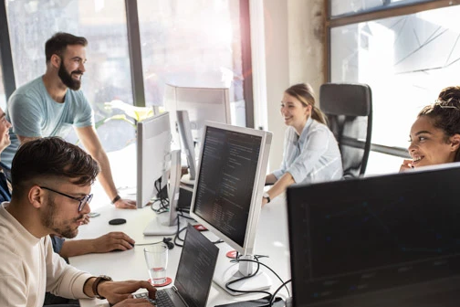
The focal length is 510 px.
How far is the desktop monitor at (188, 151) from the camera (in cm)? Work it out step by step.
Edges: (180, 110), (194, 180)
Actual size ≈ 35.3 cm
Size in the image = √((194 - 180)² + (180 - 110)²) = 71 px
Distance from the camera = focal length × actual size / size in the image = 510 × 35.3 / 71 = 253.6 cm
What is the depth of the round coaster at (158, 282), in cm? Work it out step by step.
Edges: (149, 282), (172, 280)
Actual size ≈ 7.8 cm
Size in the image = √((172 - 149)² + (282 - 280)²) = 23 px
Distance from the camera = focal length × actual size / size in the image = 510 × 7.8 / 23 = 173.0 cm
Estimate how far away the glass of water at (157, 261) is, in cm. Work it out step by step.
Edges: (154, 243), (163, 286)
Actual size ≈ 14.4 cm
Size in the image = √((163 - 154)² + (286 - 243)²) = 44 px
Distance from the camera = focal length × actual size / size in the image = 510 × 14.4 / 44 = 166.9 cm
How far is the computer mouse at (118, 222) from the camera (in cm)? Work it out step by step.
Edges: (108, 222), (126, 220)
Actual size ≈ 9.1 cm
Size in the image = √((126 - 108)² + (222 - 220)²) = 18 px
Distance from the camera = focal length × actual size / size in the image = 510 × 9.1 / 18 = 257.8 cm
